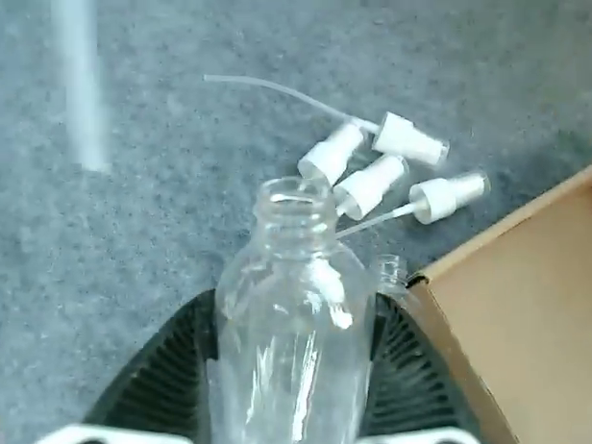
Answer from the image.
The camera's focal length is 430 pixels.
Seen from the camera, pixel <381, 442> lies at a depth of 7.6 centimeters.
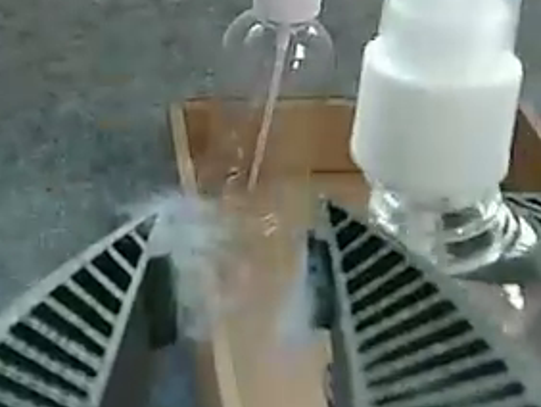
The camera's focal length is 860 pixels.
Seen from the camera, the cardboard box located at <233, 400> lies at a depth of 25.3 centimeters.
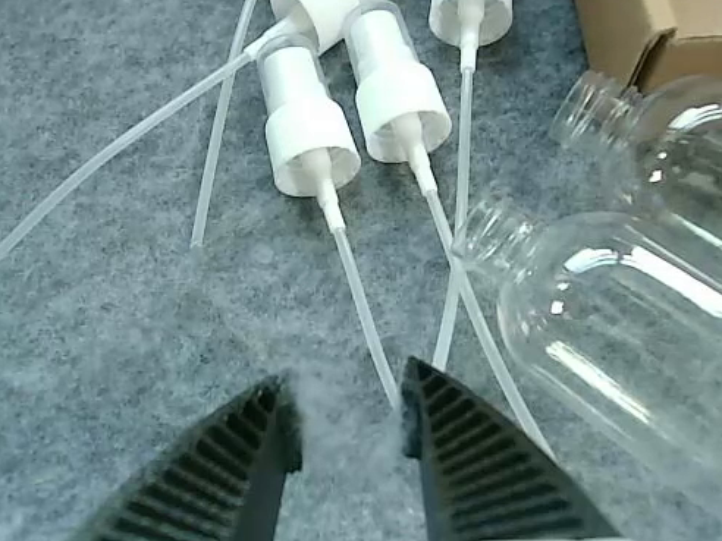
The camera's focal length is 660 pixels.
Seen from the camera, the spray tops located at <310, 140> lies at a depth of 16.4 centimeters.
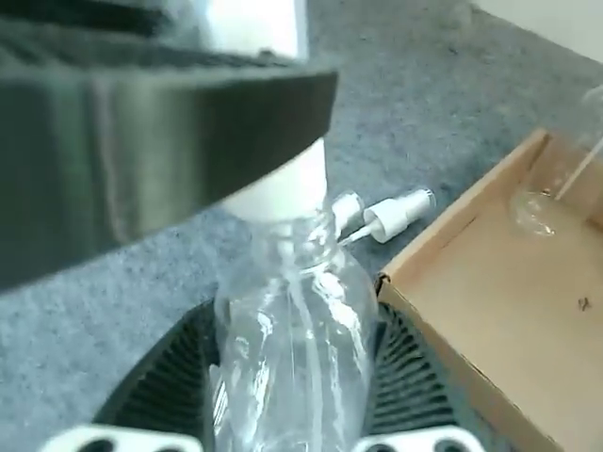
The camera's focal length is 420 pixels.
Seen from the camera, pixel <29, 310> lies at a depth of 22.7 centimeters.
